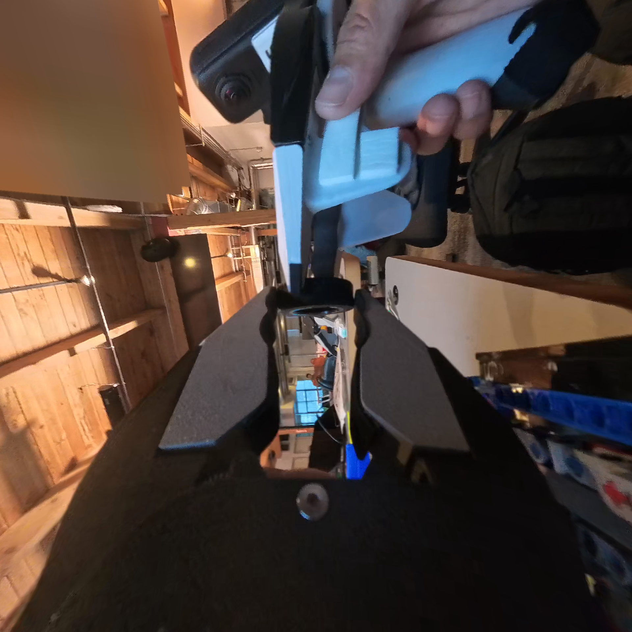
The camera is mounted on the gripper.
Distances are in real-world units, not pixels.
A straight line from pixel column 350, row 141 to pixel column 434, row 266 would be 22 centimeters long.
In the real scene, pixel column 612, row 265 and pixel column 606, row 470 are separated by 69 centimeters, point to point.
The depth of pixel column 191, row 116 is 464 centimeters.
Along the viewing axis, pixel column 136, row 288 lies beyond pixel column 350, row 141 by 370 centimeters.
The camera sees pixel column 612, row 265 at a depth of 51 centimeters.
